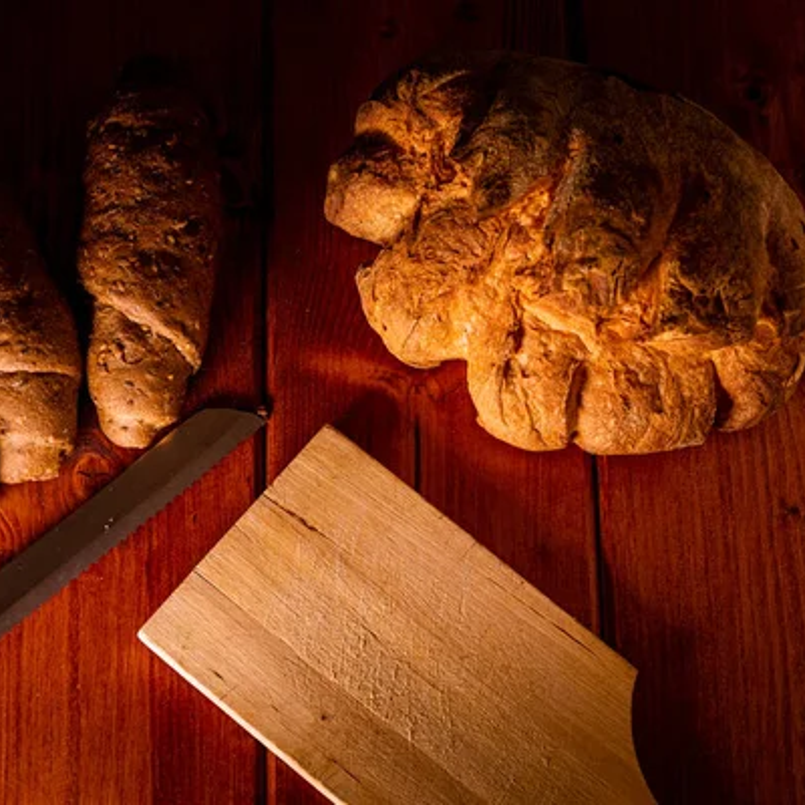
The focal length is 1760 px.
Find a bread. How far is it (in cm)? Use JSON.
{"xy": [576, 254], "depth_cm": 78.2}
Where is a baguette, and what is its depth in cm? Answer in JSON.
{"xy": [147, 256], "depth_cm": 84.5}
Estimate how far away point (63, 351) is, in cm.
84.1
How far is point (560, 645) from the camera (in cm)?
86.7
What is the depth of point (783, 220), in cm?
83.6
